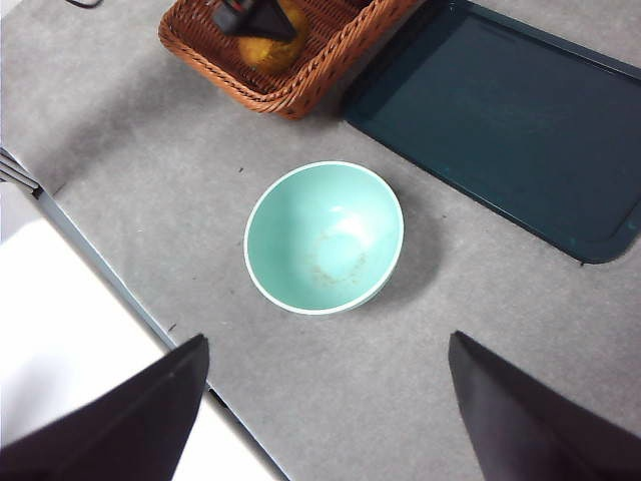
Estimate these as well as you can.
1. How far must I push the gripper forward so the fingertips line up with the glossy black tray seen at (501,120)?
0.284 metres
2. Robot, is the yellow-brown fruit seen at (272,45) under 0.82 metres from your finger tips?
yes
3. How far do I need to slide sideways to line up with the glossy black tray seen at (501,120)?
0.144 metres right
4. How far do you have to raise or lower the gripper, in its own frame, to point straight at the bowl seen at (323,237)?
0.066 metres down
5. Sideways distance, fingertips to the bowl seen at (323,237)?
0.005 metres left
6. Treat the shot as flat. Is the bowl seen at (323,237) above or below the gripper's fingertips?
above
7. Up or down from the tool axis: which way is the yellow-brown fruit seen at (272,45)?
up
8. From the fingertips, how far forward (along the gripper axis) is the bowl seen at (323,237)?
0.253 metres
